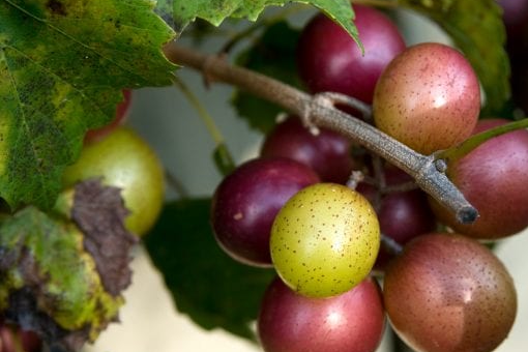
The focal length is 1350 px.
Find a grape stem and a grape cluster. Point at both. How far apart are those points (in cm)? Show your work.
Grape stem: at (332, 121), depth ~ 26.0 cm
Grape cluster: at (379, 210), depth ~ 26.7 cm
Offset across the image ~ 2.0 cm
Depth offset = 26.7 - 26.0 = 0.7 cm
Straight-line distance = sqrt(offset across the image**2 + depth offset**2) = sqrt(2.0**2 + 0.7**2) = 2.1 cm
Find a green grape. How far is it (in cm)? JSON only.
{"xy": [324, 240], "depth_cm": 23.9}
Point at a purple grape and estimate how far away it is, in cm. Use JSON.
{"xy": [255, 205], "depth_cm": 26.3}
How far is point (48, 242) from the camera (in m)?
0.280
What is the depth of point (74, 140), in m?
0.260
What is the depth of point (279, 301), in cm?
26.0
